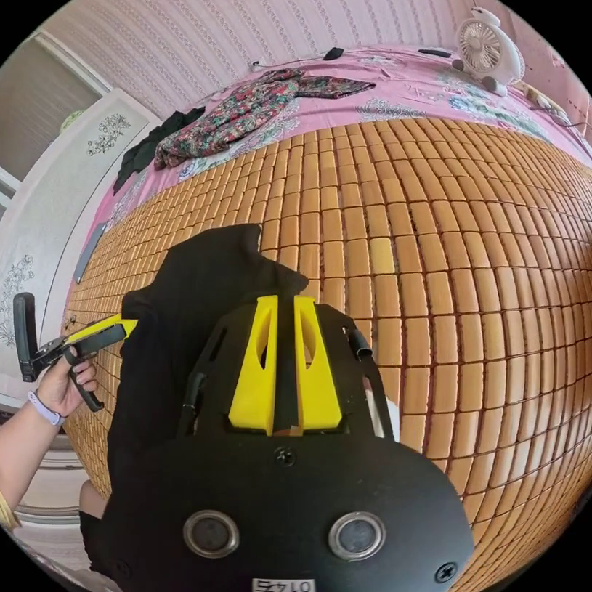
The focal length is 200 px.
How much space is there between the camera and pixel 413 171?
19.6 centimetres

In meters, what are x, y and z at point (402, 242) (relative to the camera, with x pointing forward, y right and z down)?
(0.176, 0.102, -0.050)

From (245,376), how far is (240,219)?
0.24 m

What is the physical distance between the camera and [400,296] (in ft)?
0.54

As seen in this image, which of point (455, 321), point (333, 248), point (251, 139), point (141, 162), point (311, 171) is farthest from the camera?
point (141, 162)

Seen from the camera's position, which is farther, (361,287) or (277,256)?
(277,256)

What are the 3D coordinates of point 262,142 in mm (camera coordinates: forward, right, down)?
(334, -63, -306)

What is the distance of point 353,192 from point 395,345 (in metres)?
0.17

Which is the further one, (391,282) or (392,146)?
(392,146)

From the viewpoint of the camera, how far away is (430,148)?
0.20m

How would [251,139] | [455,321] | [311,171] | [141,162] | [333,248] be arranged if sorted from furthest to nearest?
[141,162]
[251,139]
[311,171]
[333,248]
[455,321]

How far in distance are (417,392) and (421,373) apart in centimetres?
1.5

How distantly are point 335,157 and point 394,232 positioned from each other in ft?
0.50

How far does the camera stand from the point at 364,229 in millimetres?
195

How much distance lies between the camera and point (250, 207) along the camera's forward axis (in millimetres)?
266

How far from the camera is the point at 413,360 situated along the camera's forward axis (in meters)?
0.14

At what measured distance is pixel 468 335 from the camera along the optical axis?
13.1 cm

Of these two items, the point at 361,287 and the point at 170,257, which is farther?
the point at 170,257

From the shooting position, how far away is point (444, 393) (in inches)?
4.97

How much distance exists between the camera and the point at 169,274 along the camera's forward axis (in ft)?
0.84

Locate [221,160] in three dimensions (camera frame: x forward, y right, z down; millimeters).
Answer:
(370, -161, -299)

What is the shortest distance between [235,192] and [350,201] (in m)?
0.19
